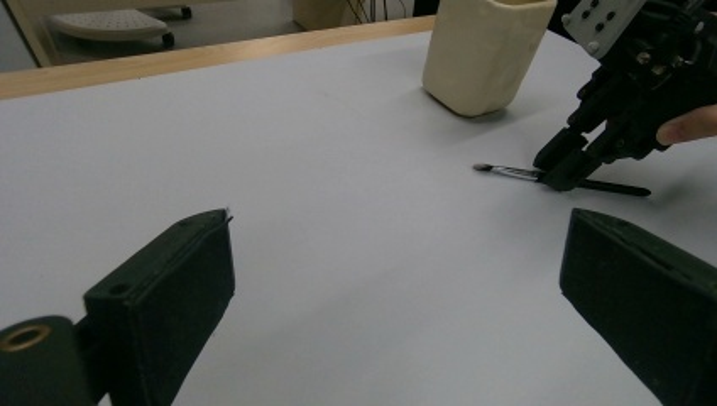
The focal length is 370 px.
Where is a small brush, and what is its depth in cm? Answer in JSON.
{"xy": [521, 173], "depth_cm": 31.2}
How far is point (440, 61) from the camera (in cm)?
35.4
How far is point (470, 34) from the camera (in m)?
0.316
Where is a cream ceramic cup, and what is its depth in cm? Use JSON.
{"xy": [489, 31], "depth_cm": 30.5}
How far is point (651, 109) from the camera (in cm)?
23.1
